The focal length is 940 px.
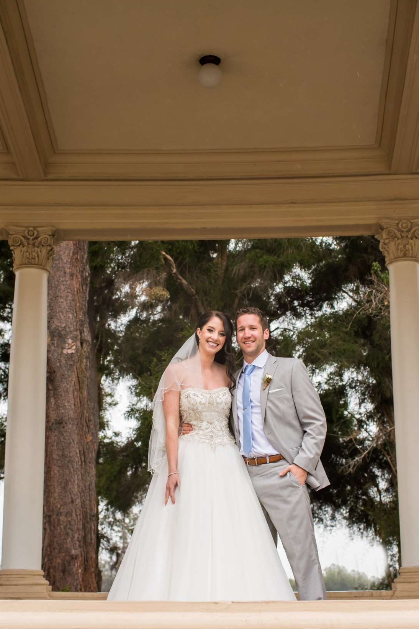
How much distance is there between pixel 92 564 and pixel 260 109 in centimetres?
1217

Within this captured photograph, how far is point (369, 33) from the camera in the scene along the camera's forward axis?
12388 millimetres

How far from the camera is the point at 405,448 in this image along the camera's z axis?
1396 cm

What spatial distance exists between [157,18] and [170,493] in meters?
6.38

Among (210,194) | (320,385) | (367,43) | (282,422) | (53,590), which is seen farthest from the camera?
(320,385)

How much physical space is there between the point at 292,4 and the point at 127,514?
1901 cm

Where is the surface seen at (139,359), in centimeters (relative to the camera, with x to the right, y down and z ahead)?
(-209, 133, 2787)

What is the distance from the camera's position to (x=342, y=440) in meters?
25.5

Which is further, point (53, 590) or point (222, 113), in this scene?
point (53, 590)

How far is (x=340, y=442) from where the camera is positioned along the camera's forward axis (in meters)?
25.5

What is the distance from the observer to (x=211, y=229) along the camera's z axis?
15.1 meters

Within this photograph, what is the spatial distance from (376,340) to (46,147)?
13.9 m

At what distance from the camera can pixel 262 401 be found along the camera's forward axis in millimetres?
9266

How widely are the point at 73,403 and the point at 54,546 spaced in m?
3.32

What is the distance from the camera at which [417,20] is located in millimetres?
11585

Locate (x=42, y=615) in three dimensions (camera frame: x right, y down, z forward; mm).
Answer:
(-1262, 2269, 7055)

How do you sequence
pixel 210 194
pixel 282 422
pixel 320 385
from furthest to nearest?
pixel 320 385
pixel 210 194
pixel 282 422

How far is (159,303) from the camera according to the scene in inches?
1112

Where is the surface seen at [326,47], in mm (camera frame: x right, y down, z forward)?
(1591, -3631, 12738)

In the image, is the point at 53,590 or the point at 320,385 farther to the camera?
the point at 320,385

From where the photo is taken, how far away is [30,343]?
1462cm

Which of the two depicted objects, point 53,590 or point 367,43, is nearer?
point 367,43

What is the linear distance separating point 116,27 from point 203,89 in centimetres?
184
